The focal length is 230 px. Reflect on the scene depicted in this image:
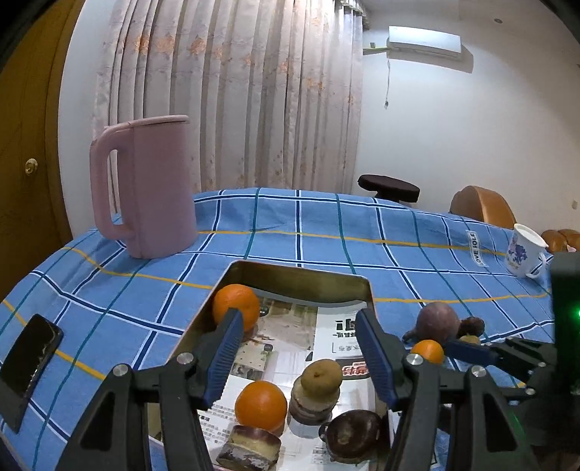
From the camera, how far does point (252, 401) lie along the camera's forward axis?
0.118 metres

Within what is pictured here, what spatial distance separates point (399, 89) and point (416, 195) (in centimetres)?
126.1

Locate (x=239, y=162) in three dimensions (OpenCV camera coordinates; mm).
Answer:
(-283, -412, 1241)

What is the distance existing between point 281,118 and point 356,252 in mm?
1233

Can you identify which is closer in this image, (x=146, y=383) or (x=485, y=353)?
(x=146, y=383)

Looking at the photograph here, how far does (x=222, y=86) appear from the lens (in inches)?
39.97

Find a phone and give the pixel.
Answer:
[26,367]

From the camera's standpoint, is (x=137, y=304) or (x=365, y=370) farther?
(x=137, y=304)

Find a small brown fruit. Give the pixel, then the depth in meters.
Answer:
(321, 376), 0.120 meters

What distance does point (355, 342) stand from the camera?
20.0 cm

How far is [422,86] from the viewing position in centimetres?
185.1

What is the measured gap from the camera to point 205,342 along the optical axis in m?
0.085

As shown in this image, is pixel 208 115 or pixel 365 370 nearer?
pixel 365 370

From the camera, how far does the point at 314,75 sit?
4.914 ft

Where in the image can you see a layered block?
(249, 448)

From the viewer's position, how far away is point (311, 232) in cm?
41.1

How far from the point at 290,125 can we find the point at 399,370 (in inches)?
62.27

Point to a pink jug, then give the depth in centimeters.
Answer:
[147, 188], 28.6 centimeters

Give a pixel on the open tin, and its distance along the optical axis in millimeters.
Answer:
(295, 273), 244 millimeters

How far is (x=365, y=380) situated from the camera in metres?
0.162

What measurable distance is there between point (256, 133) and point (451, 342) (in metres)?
1.358

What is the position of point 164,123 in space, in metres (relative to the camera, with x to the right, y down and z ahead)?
(-0.174, -0.158, 0.264)

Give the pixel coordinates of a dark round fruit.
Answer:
(354,432)
